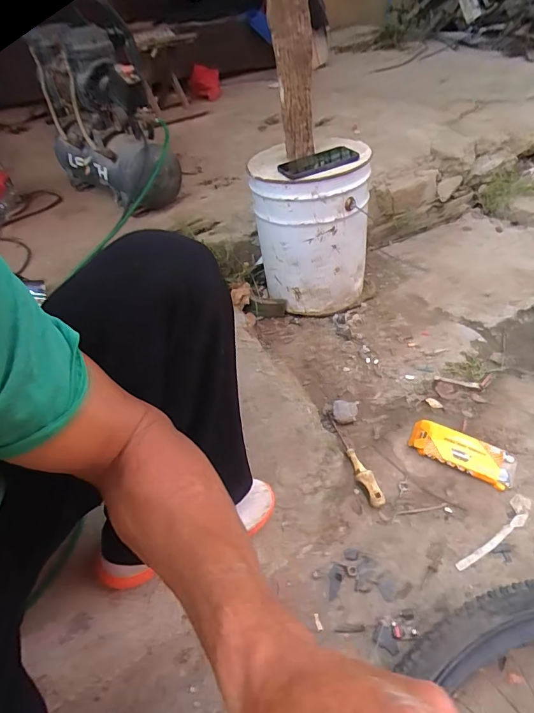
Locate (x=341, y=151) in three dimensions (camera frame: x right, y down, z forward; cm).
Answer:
(16.9, -46.7, 97.2)

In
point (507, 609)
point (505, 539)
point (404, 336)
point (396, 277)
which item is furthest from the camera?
point (396, 277)

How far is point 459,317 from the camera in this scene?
3.731ft

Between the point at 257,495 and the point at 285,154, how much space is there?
0.781 m

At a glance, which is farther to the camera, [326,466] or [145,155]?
[145,155]

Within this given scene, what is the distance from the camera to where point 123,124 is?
1.143m

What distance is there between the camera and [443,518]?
29.12 inches

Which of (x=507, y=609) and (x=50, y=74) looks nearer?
(x=507, y=609)

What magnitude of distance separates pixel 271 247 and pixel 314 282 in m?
0.137

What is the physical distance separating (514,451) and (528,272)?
2.489ft

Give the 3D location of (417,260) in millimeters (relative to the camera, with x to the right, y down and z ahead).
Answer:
(480, -305, 1356)

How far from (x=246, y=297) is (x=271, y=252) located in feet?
0.437

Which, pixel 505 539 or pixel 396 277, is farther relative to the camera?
pixel 396 277

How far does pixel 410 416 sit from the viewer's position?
2.933ft

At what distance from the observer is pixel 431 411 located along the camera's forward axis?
2.961 ft

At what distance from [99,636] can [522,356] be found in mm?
1031

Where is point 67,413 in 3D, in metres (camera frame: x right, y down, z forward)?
(-0.129, 0.037, 0.276)

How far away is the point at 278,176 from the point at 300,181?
2.49 inches

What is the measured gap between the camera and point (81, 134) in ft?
4.046

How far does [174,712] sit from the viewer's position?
0.578 m

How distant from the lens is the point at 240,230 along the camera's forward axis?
4.229 ft

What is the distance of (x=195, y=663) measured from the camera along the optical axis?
0.610 m

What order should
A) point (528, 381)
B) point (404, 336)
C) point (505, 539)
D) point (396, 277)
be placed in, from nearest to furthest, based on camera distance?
point (505, 539) < point (528, 381) < point (404, 336) < point (396, 277)
